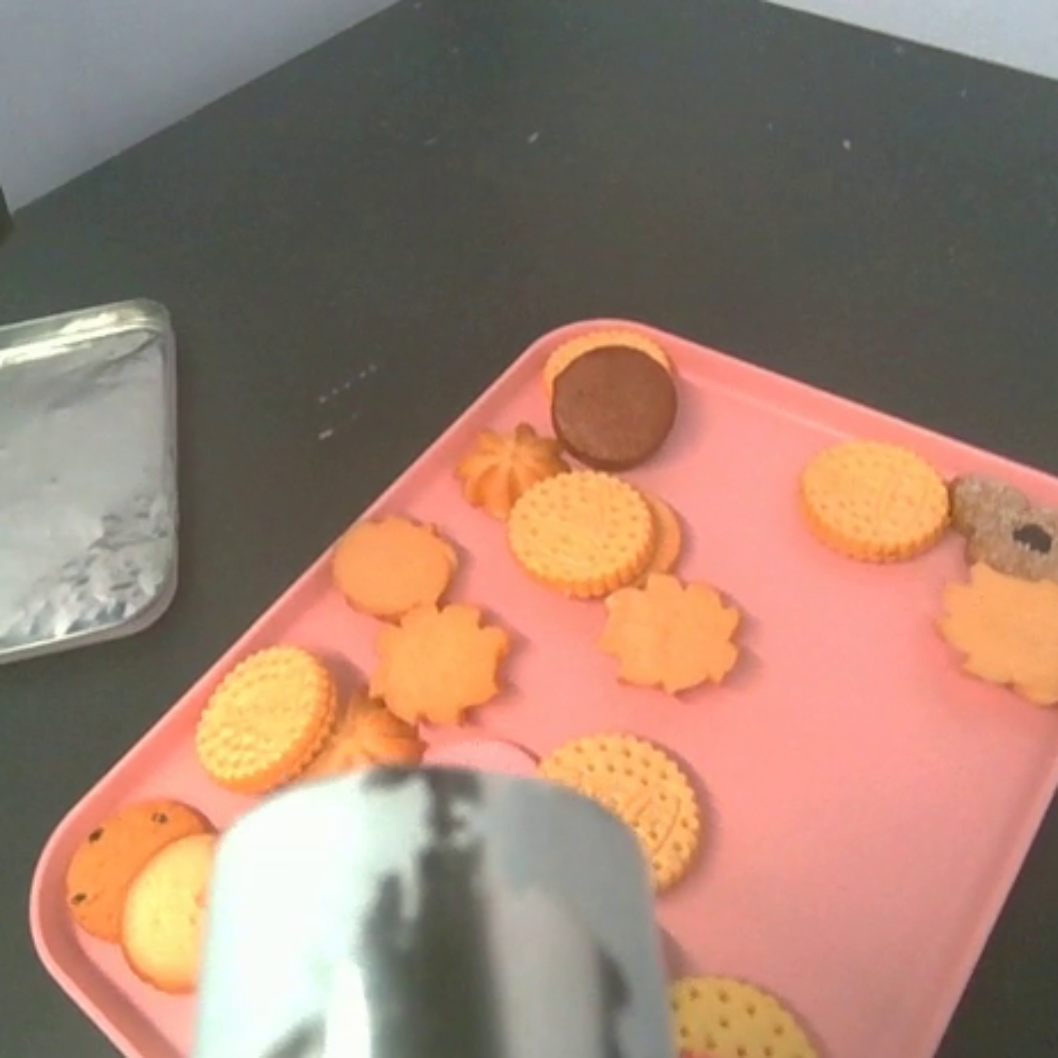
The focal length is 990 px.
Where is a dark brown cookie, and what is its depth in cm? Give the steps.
Location: (614, 397)
Edges: (614, 346), (614, 470)
Apparent size = 470 - 346 = 124 px
Physical size ≈ 4.5 cm
Distance = focal length × physical size / apparent size = 990 × 4.5 / 124 = 35.9 cm
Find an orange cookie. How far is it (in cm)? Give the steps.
Location: (271, 704)
Edges: (210, 776), (322, 664)
Apparent size = √((322 - 210)² + (776 - 664)²) = 158 px
Physical size ≈ 4.6 cm
Distance = focal length × physical size / apparent size = 990 × 4.6 / 158 = 28.8 cm
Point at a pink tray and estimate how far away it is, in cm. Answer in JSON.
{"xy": [878, 768], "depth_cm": 27.8}
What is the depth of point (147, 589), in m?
0.359
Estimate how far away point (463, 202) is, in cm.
49.4
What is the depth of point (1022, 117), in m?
0.471
